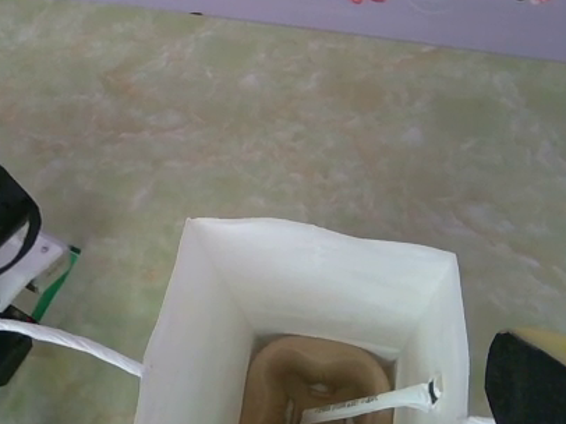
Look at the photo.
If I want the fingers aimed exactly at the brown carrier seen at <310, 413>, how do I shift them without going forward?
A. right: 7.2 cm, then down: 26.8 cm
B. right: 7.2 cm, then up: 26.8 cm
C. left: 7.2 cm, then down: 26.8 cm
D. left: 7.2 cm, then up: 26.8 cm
A
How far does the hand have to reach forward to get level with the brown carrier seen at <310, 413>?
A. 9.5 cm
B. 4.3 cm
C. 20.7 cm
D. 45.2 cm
C
